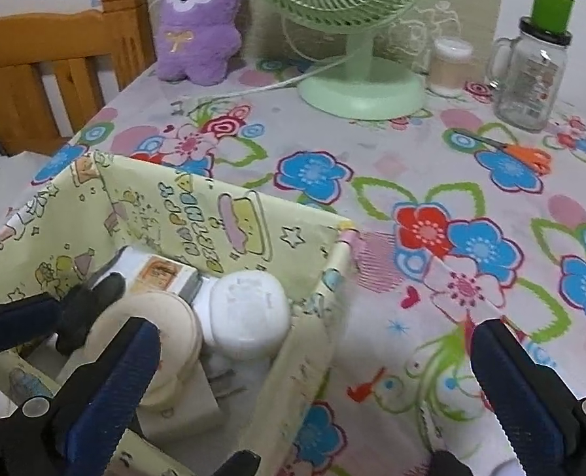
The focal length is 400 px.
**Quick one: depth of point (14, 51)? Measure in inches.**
It's about 24 in away.

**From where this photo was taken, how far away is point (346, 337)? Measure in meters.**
That's 0.27 m.

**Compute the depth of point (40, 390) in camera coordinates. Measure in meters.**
That's 0.14 m.

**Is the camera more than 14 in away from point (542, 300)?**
Nope

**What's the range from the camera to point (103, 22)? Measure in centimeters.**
Its depth is about 56 cm.

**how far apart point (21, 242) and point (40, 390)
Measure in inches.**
Approximately 5 in.

